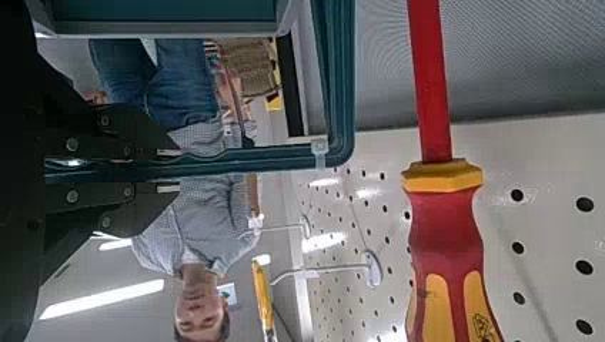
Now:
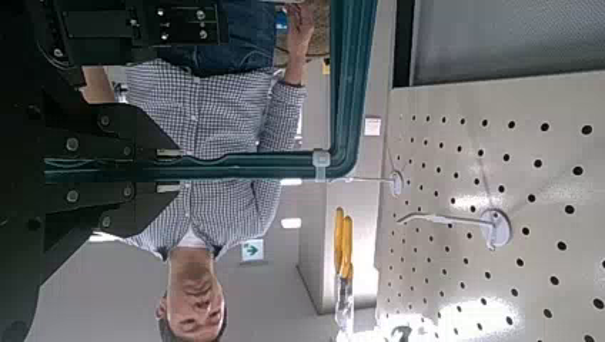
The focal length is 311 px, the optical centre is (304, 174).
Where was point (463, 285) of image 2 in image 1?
[363, 324]
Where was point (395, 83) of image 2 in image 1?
[291, 133]
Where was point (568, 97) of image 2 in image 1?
[390, 151]
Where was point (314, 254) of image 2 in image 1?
[287, 289]
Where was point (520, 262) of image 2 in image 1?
[392, 300]
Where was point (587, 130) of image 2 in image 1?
hidden
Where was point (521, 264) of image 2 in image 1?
[393, 301]
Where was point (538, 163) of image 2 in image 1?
[386, 207]
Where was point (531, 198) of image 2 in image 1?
[387, 240]
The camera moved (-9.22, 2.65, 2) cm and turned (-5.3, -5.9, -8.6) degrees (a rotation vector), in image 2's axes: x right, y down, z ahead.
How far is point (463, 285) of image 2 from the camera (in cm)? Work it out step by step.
In image 1: (363, 324)
Lens distortion: small
Corrected for the turn = (363, 324) rotated by (5.3, 5.9, 8.6) degrees = (373, 302)
Disparity in x = 373 - 463 = -90 px
Pixels from centre = 373 - 304 = 69 px
Depth = (focal length × move right - pixels from centre × move ahead) / disparity = (311 × (-9.22) - 69 × 2) / (-90) = (-2867.42 - 138) / (-90) = -3005.42 / (-90) = 33.4 cm
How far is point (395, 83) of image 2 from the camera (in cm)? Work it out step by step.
In image 1: (291, 133)
Lens distortion: small
Corrected for the turn = (291, 133) rotated by (5.3, 5.9, 8.6) degrees = (332, 104)
Disparity in x = 332 - 395 = -63 px
Pixels from centre = 332 - 304 = 28 px
Depth = (focal length × move right - pixels from centre × move ahead) / disparity = (311 × (-9.22) - 28 × 2) / (-63) = (-2867.42 - 56) / (-63) = -2923.42 / (-63) = 46.4 cm
